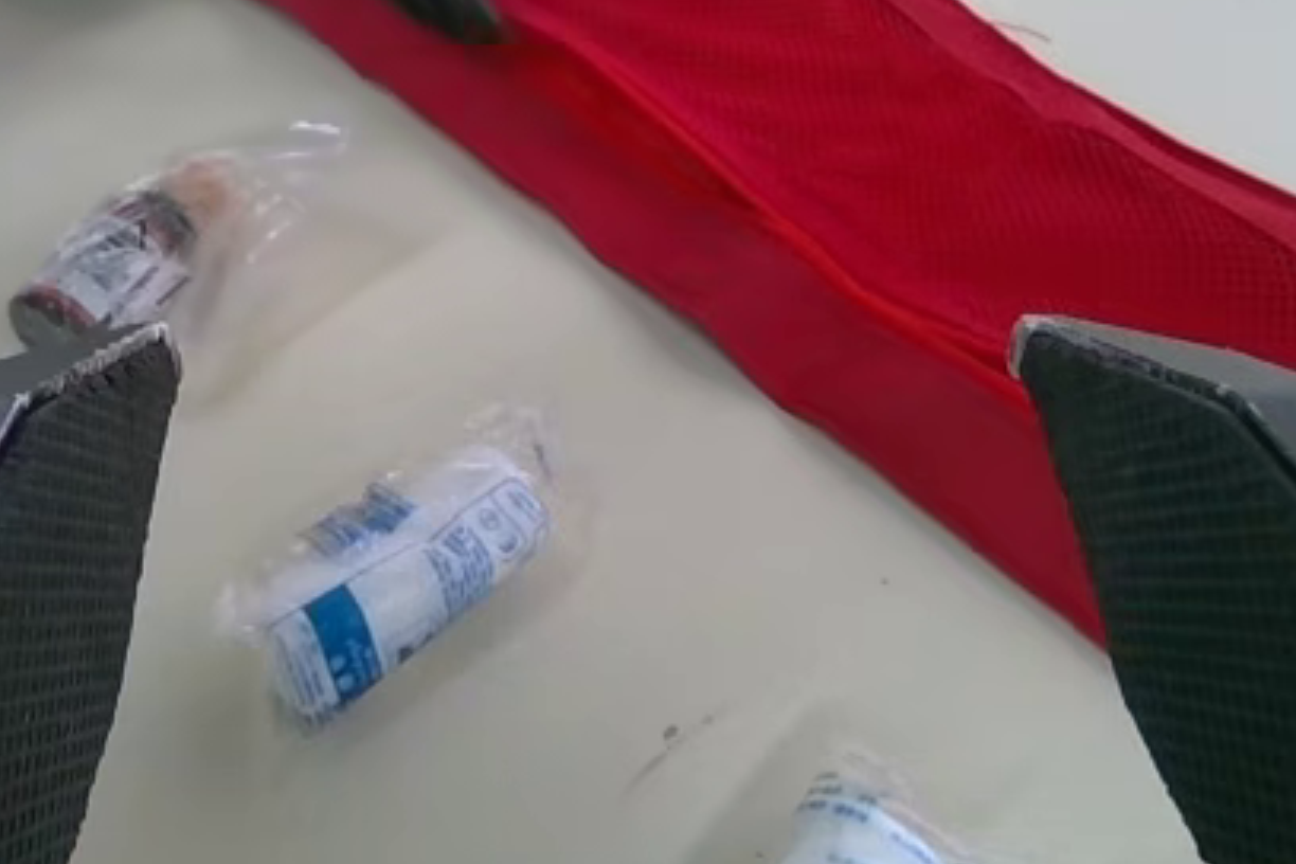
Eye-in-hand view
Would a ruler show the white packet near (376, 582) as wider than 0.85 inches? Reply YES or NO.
YES
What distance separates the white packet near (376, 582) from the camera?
9.9 inches
